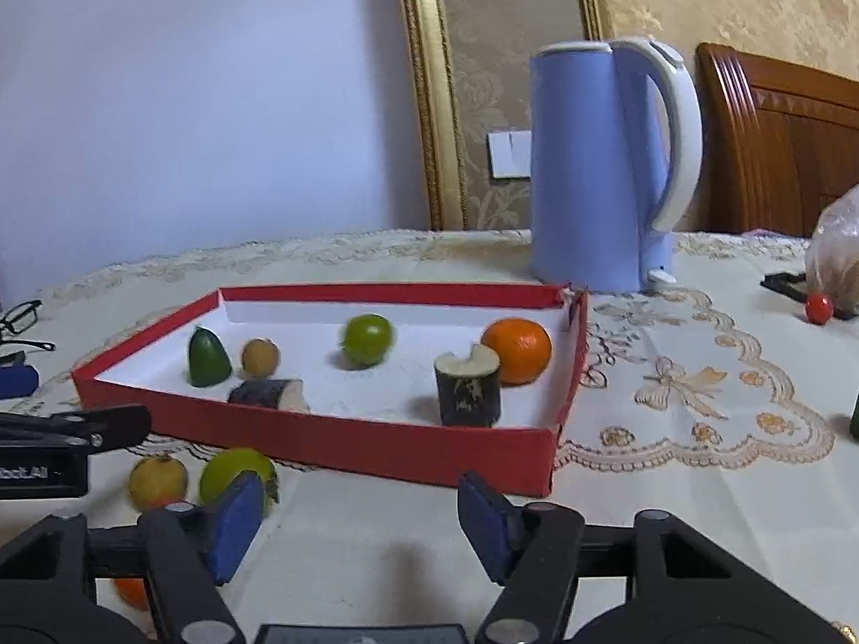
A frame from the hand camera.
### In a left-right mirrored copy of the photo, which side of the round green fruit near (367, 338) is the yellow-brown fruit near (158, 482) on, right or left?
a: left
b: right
b

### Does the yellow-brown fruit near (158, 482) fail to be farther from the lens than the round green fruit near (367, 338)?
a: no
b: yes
b

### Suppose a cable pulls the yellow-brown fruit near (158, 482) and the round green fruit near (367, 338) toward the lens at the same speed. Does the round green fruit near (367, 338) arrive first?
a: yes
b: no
b

